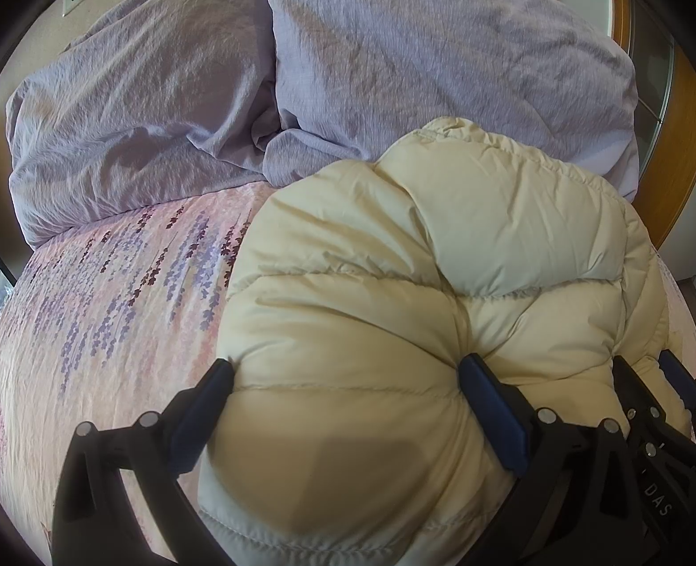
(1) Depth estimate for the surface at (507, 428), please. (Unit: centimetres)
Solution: I'd say 6.6 centimetres.
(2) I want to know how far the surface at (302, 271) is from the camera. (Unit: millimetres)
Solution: I'd estimate 104 millimetres.
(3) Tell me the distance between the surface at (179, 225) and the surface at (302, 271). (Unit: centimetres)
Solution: 22.1 centimetres
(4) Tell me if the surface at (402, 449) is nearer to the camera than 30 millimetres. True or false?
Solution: False
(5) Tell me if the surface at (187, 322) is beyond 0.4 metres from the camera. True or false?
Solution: False
